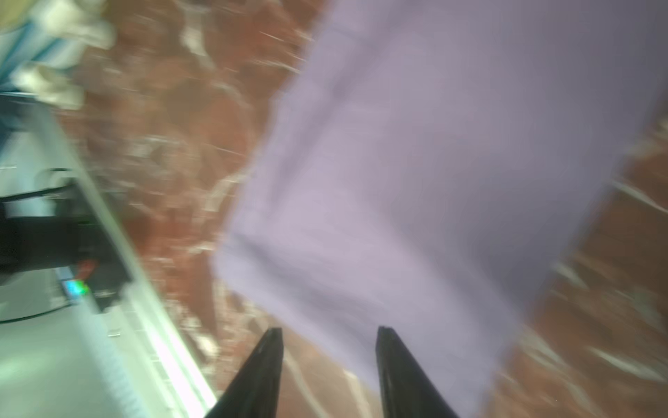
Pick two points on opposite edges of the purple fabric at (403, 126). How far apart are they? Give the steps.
Real size ~ 25.6 cm
Endpoints: (304, 67), (576, 228)
Size in pixels = sqrt((576 - 304)**2 + (228 - 67)**2) = 316 px
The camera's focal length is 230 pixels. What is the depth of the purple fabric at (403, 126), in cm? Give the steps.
Distance = focal length * real size / size in pixels = 230 * 25.6 / 316 = 18.6 cm
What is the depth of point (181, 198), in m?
0.287
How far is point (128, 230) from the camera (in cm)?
31.6
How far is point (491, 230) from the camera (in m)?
0.174
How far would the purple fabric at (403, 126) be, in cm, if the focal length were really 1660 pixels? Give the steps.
Distance = focal length * real size / size in pixels = 1660 * 25.6 / 316 = 134.5 cm
